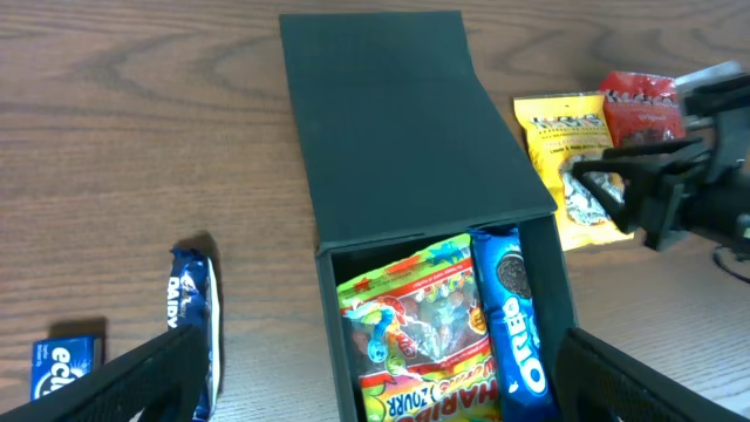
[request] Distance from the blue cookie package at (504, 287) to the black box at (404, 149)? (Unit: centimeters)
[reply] 15.2 centimetres.
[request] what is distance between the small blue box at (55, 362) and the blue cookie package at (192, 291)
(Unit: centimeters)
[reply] 10.3 centimetres.
